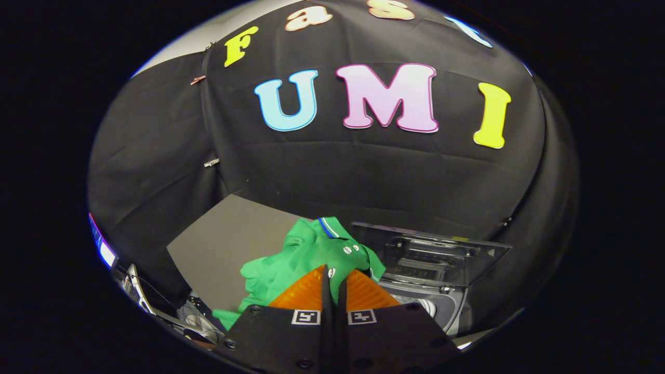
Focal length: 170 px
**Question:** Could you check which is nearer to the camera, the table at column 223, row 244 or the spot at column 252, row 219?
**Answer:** The table at column 223, row 244

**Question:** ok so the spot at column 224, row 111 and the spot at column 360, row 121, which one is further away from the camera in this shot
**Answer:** The spot at column 224, row 111

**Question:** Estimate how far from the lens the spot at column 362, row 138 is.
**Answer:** 64.5 cm

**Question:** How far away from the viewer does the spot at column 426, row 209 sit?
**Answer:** 71.9 cm

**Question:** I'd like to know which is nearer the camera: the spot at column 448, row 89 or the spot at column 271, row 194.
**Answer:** The spot at column 448, row 89

